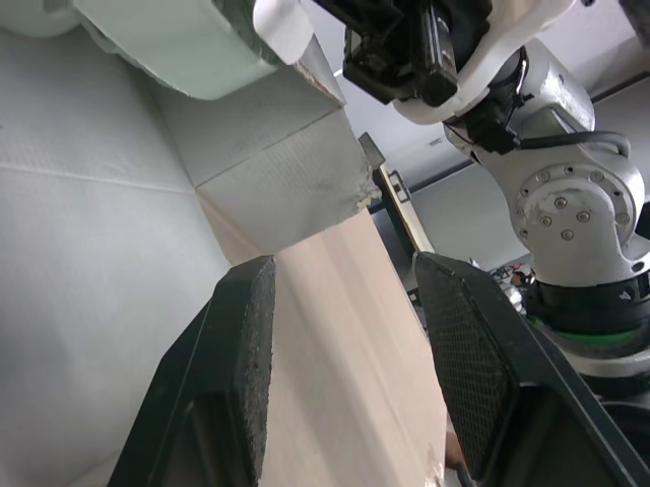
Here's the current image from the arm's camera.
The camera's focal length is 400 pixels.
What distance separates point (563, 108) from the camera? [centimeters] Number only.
19.3

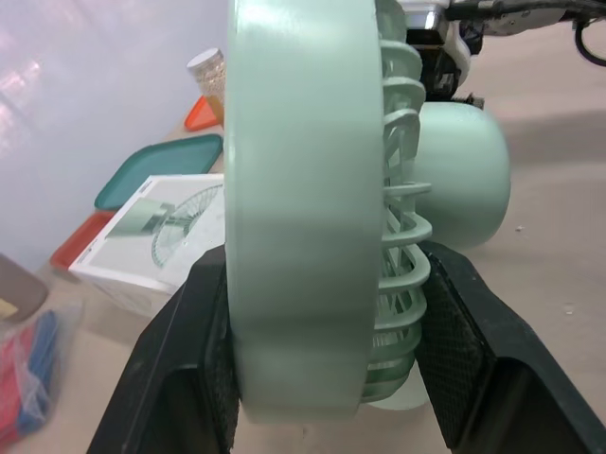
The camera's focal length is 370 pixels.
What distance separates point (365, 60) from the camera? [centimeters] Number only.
6.1

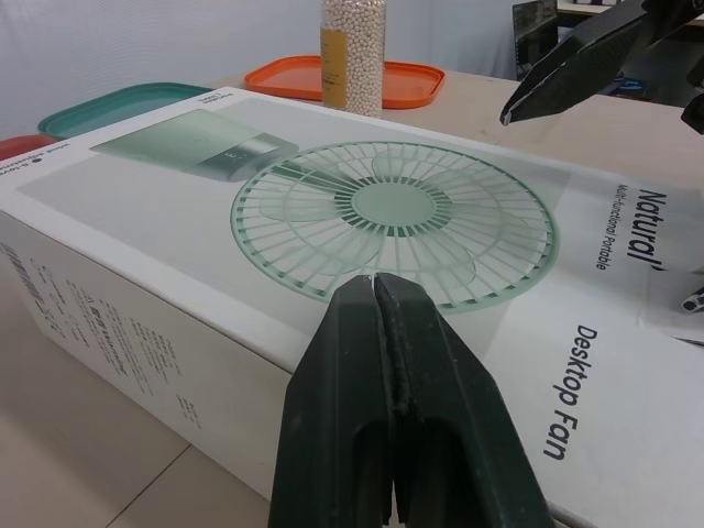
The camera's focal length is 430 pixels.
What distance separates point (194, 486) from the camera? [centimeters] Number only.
16.1

